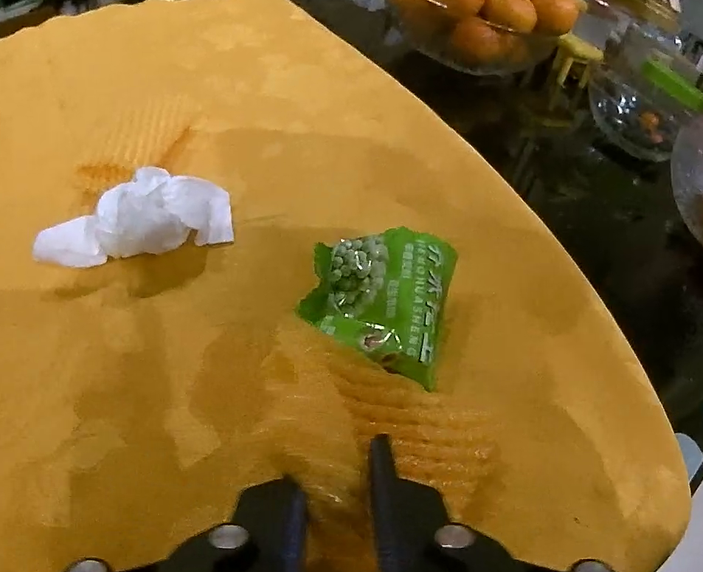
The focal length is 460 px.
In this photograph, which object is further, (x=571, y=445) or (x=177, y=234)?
(x=177, y=234)

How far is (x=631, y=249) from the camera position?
25.9 cm

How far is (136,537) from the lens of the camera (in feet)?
0.332

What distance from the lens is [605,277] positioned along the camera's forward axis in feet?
0.751

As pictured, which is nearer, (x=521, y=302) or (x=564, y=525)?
(x=564, y=525)

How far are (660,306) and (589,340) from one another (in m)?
0.098

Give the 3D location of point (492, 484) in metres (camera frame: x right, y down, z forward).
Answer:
(0.046, 0.063, 0.132)

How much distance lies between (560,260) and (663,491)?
0.368 feet

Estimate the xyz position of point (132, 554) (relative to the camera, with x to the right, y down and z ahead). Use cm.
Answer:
(-6.0, 7.1, 9.7)

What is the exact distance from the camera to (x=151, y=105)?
256 mm

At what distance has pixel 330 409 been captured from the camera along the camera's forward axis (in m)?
0.126

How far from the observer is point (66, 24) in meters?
0.391

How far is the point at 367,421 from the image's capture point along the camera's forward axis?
12.4cm

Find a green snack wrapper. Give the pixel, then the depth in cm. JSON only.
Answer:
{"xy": [388, 300], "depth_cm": 15.0}

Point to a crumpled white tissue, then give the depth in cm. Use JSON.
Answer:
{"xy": [139, 217], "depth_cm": 15.6}

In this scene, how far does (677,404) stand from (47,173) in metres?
0.344

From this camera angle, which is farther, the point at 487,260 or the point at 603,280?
the point at 603,280

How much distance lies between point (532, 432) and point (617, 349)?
0.060m

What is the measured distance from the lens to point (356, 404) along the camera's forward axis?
128 mm

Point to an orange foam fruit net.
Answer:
(379,418)
